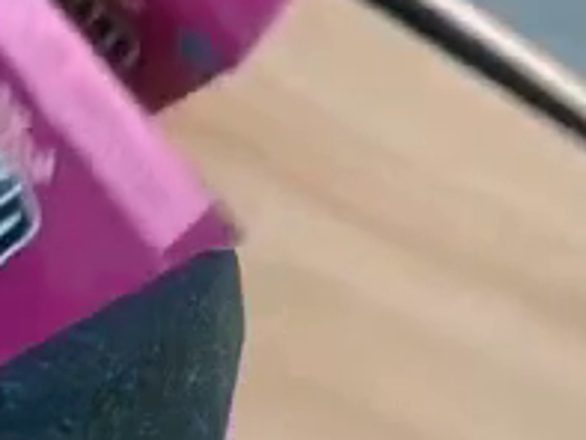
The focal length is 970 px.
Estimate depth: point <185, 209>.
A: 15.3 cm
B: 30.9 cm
A
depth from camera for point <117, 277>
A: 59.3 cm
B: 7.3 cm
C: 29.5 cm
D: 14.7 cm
D
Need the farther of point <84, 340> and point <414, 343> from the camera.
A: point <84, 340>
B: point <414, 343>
B
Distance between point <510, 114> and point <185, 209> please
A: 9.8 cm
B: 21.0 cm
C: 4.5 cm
B
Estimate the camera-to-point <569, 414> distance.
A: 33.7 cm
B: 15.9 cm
A
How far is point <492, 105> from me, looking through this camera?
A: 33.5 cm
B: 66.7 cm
A
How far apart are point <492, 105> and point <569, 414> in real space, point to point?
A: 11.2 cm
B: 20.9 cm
A
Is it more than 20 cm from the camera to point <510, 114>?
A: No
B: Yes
B
